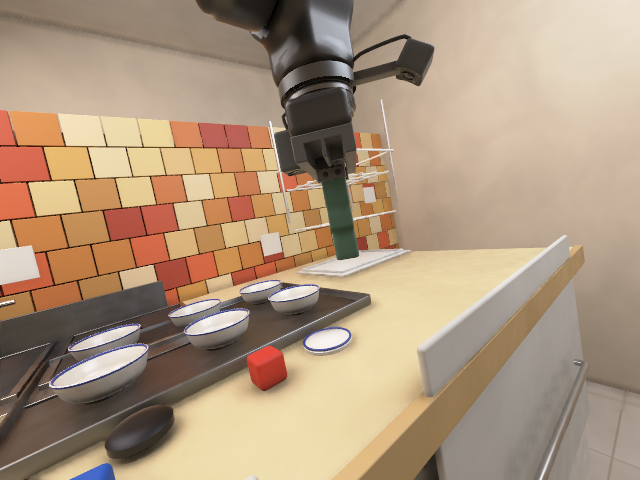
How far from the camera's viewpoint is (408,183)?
6.840 ft

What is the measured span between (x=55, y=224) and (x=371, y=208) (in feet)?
5.798

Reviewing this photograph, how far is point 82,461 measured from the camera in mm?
354

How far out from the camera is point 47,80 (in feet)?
4.944

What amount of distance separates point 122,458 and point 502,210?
1.917 metres

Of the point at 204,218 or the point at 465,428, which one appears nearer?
the point at 465,428

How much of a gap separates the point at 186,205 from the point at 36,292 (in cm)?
61.6

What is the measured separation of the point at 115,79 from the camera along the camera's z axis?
1694mm

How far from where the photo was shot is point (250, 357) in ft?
1.473

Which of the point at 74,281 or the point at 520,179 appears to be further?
the point at 520,179

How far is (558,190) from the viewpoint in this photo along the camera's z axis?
141.2 cm

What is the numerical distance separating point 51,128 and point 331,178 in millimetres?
1357

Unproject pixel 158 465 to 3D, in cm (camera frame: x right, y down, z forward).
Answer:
(-19.3, 26.9, 32.3)

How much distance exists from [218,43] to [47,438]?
229.8 cm

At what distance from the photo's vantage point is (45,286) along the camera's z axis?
0.999 metres

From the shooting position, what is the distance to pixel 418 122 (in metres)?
1.929

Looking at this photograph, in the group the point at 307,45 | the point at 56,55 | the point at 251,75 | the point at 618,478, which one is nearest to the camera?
the point at 307,45

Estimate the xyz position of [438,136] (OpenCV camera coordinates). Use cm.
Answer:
(80.4, -70.3, 183.8)

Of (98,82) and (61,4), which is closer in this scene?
(61,4)

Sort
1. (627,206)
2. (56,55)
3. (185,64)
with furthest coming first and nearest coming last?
(185,64)
(56,55)
(627,206)

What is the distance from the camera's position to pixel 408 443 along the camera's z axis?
30.1 centimetres

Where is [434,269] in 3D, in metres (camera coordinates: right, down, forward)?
(0.410, 0.106, 0.970)

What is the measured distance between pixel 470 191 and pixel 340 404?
1756 millimetres
